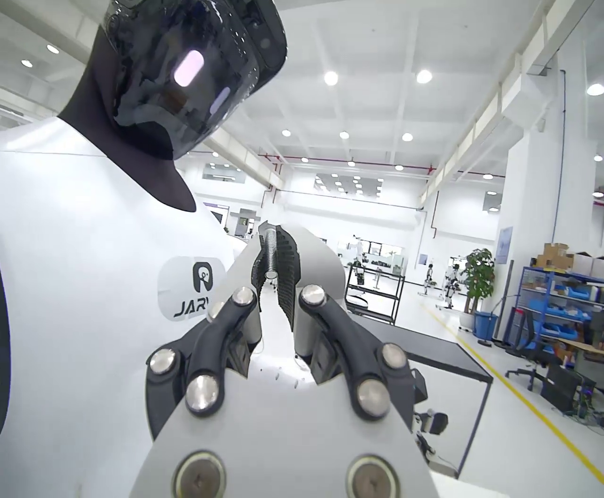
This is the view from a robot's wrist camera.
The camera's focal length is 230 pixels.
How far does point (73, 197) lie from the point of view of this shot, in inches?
around 6.7 inches
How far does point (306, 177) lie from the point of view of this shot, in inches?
around 309.4 inches
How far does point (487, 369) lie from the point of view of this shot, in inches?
around 116.9 inches
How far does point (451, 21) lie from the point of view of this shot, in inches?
around 121.1 inches
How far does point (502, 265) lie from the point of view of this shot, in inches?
around 158.3 inches
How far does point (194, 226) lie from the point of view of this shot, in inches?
around 10.3 inches
